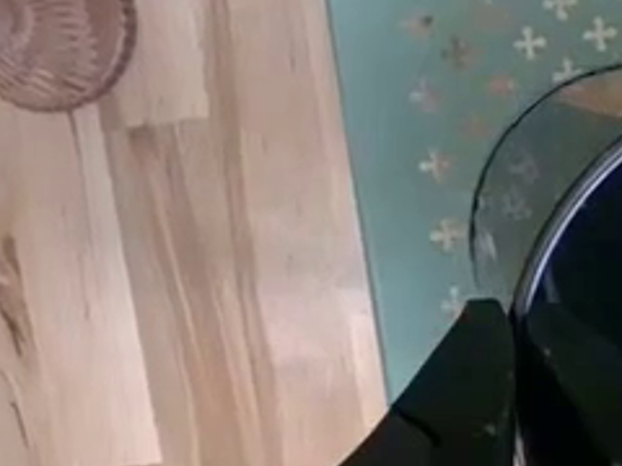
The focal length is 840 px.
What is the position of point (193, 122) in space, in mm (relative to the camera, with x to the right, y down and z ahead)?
(-46, -45, 349)

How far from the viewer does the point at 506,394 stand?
76 mm

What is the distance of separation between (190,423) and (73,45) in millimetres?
164

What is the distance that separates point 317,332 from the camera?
14.14 inches

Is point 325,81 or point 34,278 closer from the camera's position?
point 325,81

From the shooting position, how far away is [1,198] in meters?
0.36

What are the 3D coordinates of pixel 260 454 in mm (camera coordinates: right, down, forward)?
(-20, 95, 374)

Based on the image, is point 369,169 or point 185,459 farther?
point 185,459

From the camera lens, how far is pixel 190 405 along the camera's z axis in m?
0.37

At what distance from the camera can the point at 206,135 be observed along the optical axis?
0.35m

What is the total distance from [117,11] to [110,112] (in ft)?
0.13

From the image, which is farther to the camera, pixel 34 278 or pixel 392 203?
pixel 34 278

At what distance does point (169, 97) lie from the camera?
34.8cm

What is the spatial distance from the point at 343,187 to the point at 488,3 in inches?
3.70

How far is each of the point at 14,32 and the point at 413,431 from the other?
1.045 feet

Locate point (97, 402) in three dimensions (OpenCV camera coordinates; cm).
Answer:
(-8.9, 7.2, 37.8)

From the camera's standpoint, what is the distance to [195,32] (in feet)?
1.12

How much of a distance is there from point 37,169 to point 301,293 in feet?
0.39

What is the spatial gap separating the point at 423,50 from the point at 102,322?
0.576 feet

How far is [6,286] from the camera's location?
0.37 metres

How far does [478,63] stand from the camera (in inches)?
12.91
